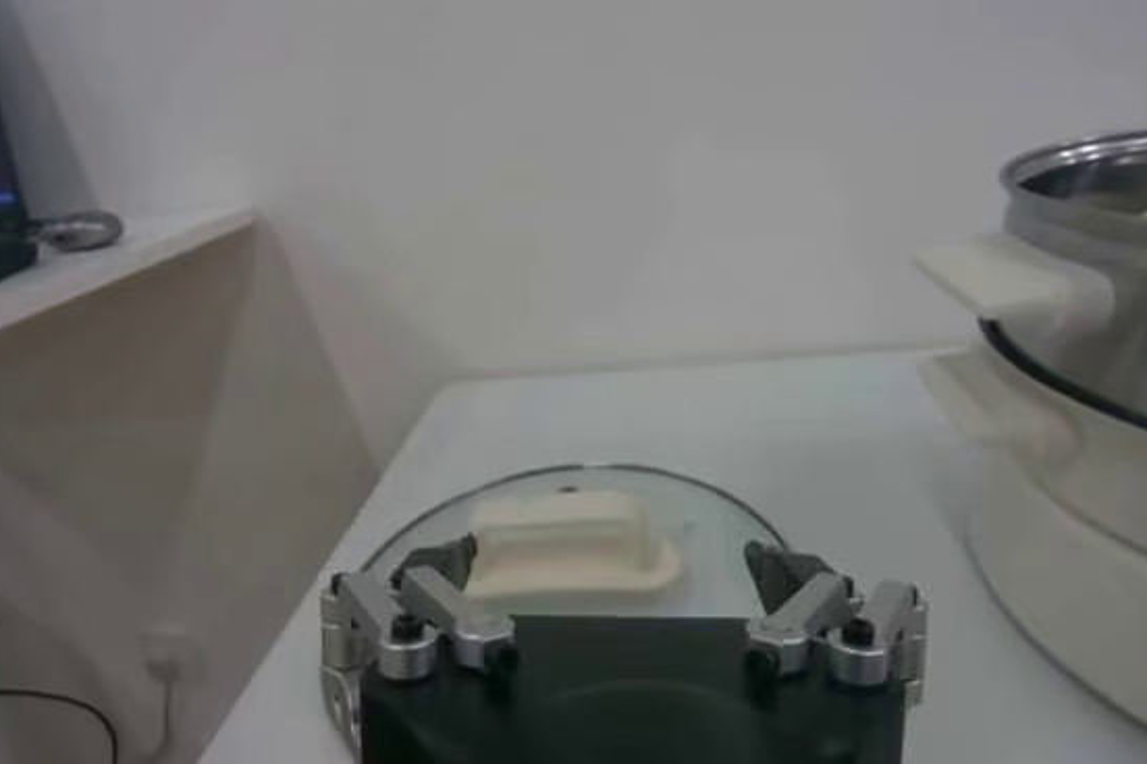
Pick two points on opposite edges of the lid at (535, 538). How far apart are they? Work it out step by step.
Physical span: about 26.5 cm
Endpoints: (396, 536), (784, 543)
Span in the image = sqrt((784 - 396)^2 + (543 - 536)^2) = 388 px
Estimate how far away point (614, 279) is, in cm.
67.0
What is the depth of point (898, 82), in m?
0.573
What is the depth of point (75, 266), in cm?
50.8
